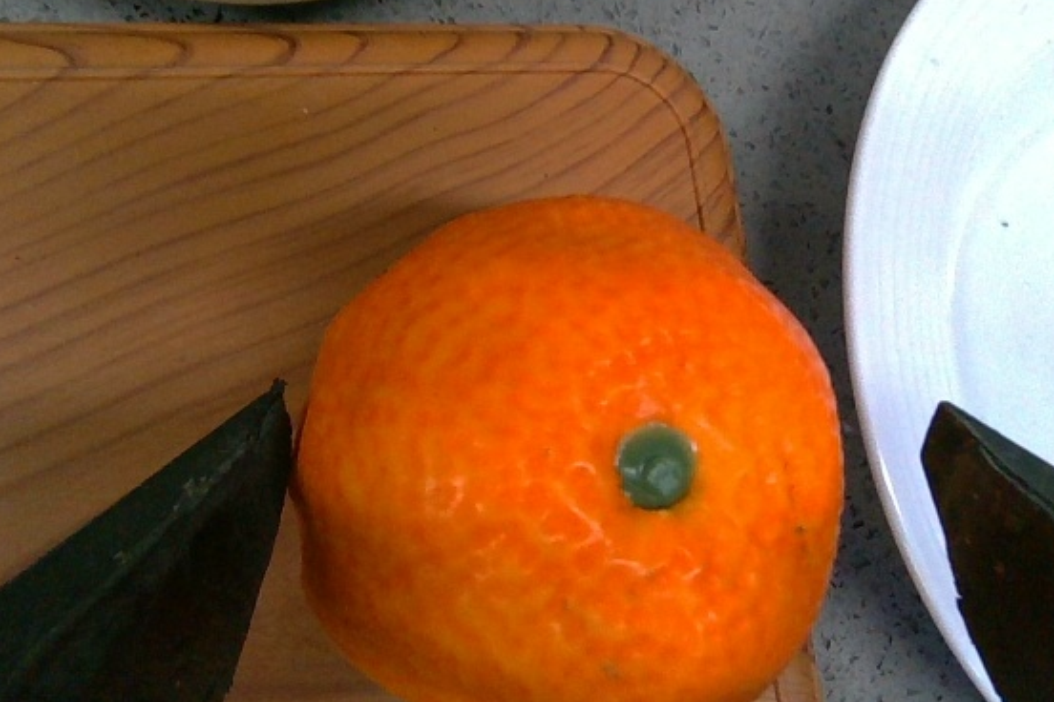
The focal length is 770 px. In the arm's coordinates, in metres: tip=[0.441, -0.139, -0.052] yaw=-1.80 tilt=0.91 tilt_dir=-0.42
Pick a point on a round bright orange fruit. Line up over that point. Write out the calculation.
Round bright orange fruit: at (573, 466)
Where the gripper would land: (609, 423)
Gap right in the image: about -0.012 m
Gap up in the image: about -0.009 m
Image right, in the arm's axes = (cos(yaw), sin(yaw)) = (cos(-1.80), sin(-1.80)) = (-0.227, -0.974)
Image up, in the arm's axes = (-sin(yaw), cos(yaw)) = (0.974, -0.227)
Move = gap right * image right + gap up * image up = -0.012 * (-0.227, -0.974) + (-0.009) * (0.974, -0.227) = (-0.006, 0.014) m
Goal = tip + move = (0.441, -0.139) + (-0.006, 0.014) = (0.435, -0.125) m
Distance to move = sqrt((-0.006)^2 + 0.014^2) = 0.015 m
Lined up before the move (within 0.02 m)? 0.015 < 0.02, so yes
